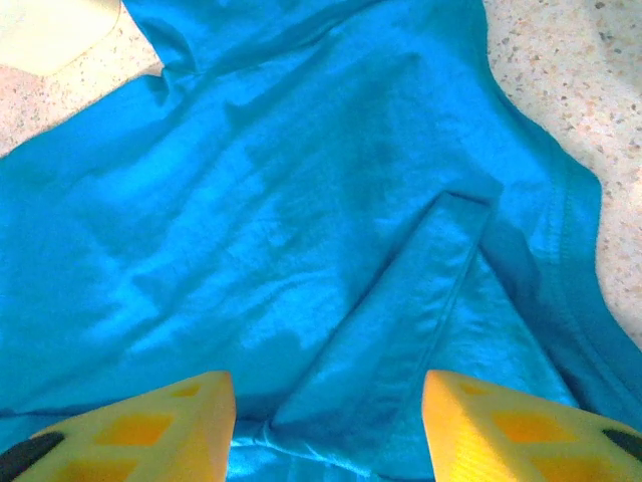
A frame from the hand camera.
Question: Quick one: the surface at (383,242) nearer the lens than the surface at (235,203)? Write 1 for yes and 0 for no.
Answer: 1

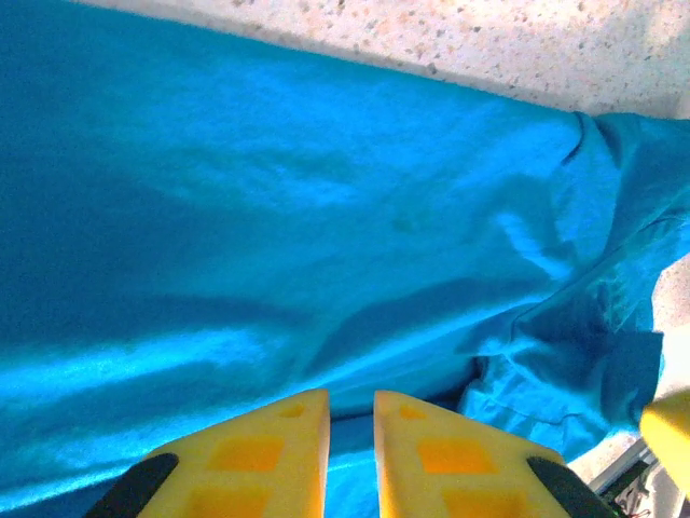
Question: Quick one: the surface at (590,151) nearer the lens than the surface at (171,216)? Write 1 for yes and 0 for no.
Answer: 0

